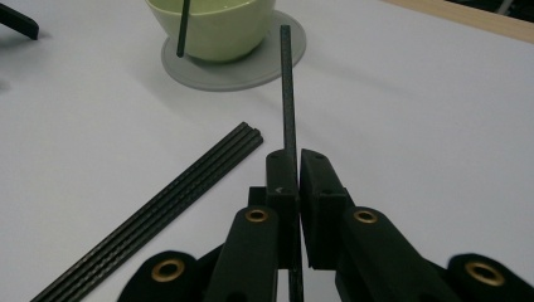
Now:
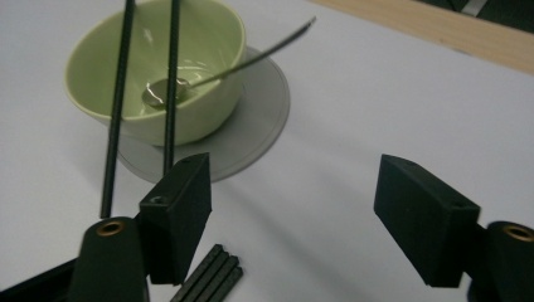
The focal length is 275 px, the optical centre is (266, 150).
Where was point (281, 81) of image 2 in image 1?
[299, 30]
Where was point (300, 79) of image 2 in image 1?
[314, 31]
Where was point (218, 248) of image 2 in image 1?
[244, 124]
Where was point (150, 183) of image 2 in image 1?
[192, 89]
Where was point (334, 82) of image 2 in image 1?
[342, 33]
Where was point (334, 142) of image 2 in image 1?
[339, 69]
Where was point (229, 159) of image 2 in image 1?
[256, 74]
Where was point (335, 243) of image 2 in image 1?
[336, 127]
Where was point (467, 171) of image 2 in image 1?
[444, 89]
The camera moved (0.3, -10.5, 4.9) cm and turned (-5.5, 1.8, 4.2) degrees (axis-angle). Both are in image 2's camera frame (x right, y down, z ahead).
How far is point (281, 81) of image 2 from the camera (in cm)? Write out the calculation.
Same point in image 1: (299, 30)
Lens distortion: small
Corrected for the turn = (299, 30) rotated by (5.5, -1.8, -4.2) degrees = (281, -4)
Parallax in y = -4 - 81 = -85 px
Pixels from centre = -4 - 150 = -154 px
Depth = (focal length * move down - pixels from centre * move ahead) / parallax = (275 * (-10.5) - (-154) * 4.9) / (-85) = (-2887.5 - (-754.6)) / (-85) = -2132.9 / (-85) = 25.1 cm
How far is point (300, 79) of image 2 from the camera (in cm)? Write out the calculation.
Same point in image 1: (314, 31)
Lens distortion: small
Corrected for the turn = (314, 31) rotated by (5.5, -1.8, -4.2) degrees = (297, -4)
Parallax in y = -4 - 79 = -83 px
Pixels from centre = -4 - 150 = -154 px
Depth = (focal length * move down - pixels from centre * move ahead) / parallax = (275 * (-10.5) - (-154) * 4.9) / (-83) = (-2887.5 - (-754.6)) / (-83) = -2132.9 / (-83) = 25.7 cm
